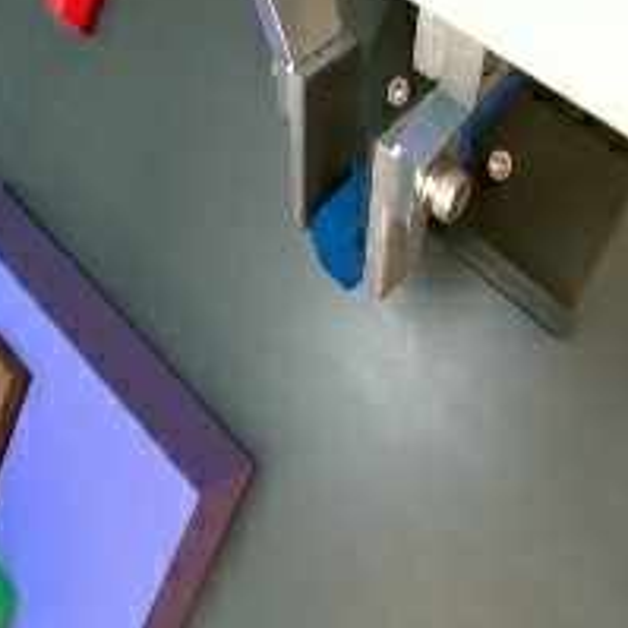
Question: how far is pixel (613, 443) from pixel (194, 383) in real life
Answer: 7.9 inches

Question: What's the distance from my viewpoint to pixel (194, 108)?
Answer: 10.6 inches

Question: From the viewpoint of this shot, is pixel (560, 127) under 4 inches away?
Answer: no

